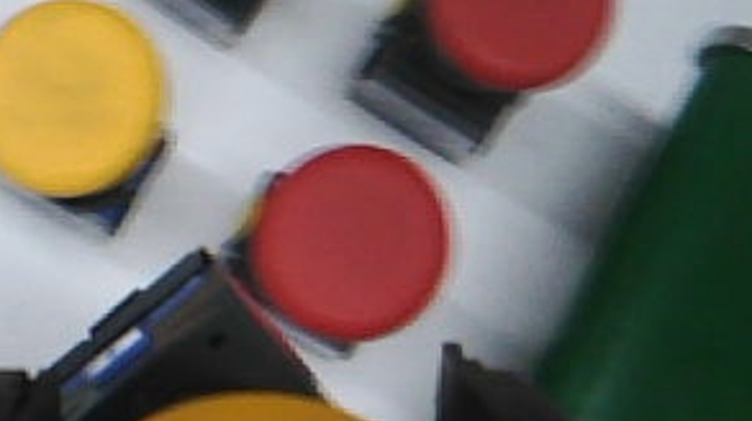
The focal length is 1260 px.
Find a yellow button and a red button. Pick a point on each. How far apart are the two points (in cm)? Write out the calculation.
Yellow button: pixel (68, 101), depth ≈ 23.5 cm
Red button: pixel (517, 6), depth ≈ 24.7 cm
Difference in the image plane ≈ 8.9 cm
Depth difference = 24.7 − 23.5 = 1.2 cm
Distance = √(difference in the image plane² + depth difference²) = √(8.9² + 1.2²) = 9.0 cm
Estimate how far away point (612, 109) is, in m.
0.325
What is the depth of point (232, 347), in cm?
14.2
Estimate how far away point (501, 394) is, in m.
0.114
